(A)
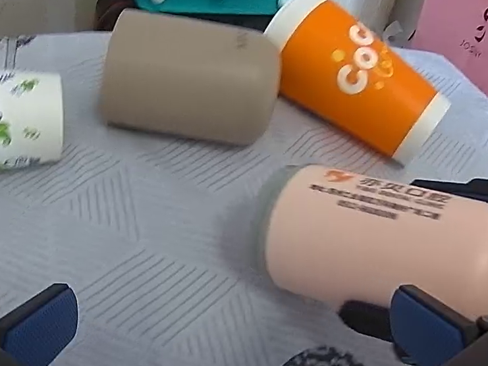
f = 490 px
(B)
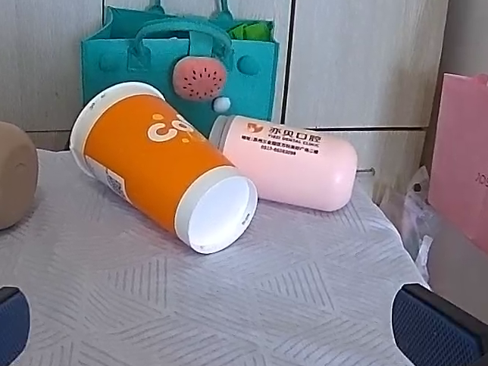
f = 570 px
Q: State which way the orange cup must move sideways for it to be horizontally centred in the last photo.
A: right
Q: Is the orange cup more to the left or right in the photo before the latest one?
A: right
